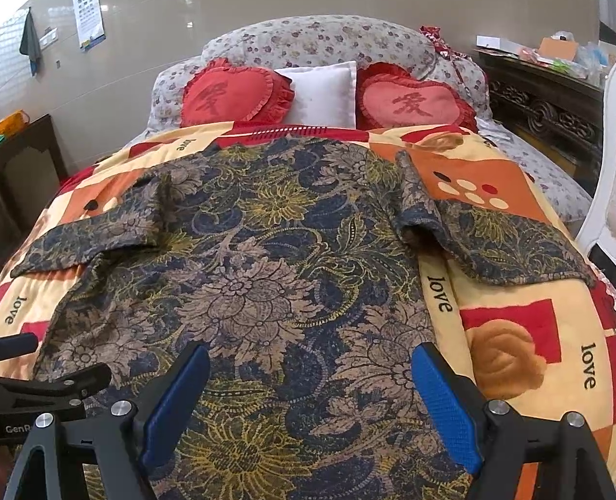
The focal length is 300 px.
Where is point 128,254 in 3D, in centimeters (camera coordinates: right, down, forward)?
(-25.1, 0.3, 36.7)

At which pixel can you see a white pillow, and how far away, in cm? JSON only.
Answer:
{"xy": [323, 92], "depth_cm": 84.7}

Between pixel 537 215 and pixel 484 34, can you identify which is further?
pixel 484 34

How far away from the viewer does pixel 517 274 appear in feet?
1.03

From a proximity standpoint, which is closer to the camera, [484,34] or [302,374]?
[302,374]

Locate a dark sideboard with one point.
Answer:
[549, 104]

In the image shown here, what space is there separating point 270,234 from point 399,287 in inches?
6.59

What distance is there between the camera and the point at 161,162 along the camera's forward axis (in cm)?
50.8

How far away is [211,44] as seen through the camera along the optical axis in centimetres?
91.5

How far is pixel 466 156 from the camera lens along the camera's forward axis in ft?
1.69

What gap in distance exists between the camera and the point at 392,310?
27.9cm

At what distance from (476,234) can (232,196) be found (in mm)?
350

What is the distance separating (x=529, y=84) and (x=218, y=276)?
1272mm

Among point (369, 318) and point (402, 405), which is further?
point (369, 318)

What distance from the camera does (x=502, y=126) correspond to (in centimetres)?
91.3

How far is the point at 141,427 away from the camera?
2.35 inches

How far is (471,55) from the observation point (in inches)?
42.13

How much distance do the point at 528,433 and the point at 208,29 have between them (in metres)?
1.51

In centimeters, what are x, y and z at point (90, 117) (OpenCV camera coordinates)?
(-119.4, -74.9, 121.8)
